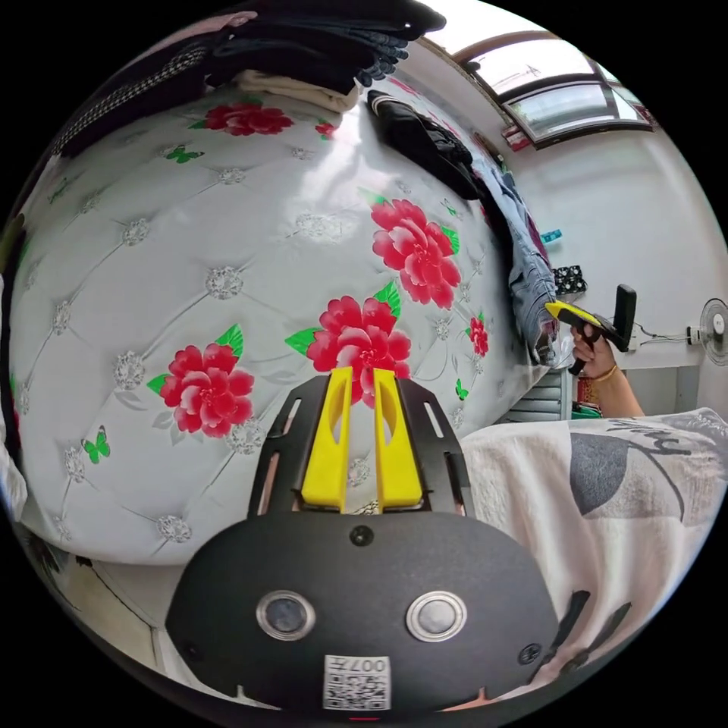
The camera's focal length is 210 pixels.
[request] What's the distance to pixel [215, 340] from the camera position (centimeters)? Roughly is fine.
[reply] Roughly 24 cm from the viewpoint.
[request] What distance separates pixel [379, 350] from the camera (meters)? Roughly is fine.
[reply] About 0.39 m.
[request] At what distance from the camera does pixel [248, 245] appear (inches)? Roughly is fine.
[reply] Its depth is about 10 in.
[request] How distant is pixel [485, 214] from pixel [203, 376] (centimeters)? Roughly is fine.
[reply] Around 123 cm, point to point.
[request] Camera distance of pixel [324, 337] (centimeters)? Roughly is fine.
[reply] That's 33 cm.
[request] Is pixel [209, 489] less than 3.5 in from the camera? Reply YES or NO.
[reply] NO
